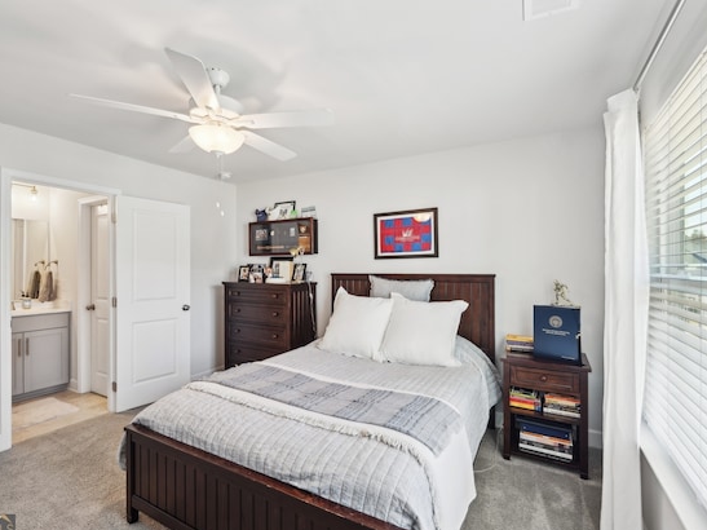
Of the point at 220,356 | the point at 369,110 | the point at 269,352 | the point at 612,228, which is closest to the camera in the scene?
the point at 612,228

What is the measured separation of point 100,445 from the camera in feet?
8.71

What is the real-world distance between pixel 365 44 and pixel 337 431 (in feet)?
5.66

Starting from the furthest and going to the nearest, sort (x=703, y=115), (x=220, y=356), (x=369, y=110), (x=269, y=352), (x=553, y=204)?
1. (x=220, y=356)
2. (x=269, y=352)
3. (x=553, y=204)
4. (x=369, y=110)
5. (x=703, y=115)

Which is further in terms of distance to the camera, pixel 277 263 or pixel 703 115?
pixel 277 263

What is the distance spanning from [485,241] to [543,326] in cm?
85

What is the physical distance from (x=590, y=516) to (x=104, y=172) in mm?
4260

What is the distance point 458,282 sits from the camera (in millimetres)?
3093

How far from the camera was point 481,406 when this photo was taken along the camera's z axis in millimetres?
2306

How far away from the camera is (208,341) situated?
4.18m

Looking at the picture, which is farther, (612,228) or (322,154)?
(322,154)

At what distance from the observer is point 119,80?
1929 millimetres

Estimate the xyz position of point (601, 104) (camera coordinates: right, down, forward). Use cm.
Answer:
(157, -102, 232)

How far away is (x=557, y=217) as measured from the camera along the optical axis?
282 centimetres

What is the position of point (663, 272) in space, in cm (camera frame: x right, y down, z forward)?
(148, 3, 176)

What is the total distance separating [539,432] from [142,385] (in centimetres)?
341

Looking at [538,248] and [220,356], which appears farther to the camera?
[220,356]

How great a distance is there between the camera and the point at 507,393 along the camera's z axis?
2493 mm

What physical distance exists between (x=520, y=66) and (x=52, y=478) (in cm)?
363

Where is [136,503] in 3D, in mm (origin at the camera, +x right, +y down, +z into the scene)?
(-1121, 1230, 1837)

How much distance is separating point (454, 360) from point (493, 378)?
0.42 meters

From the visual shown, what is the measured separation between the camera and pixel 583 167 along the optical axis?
274 cm

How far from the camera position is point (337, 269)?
12.3 ft
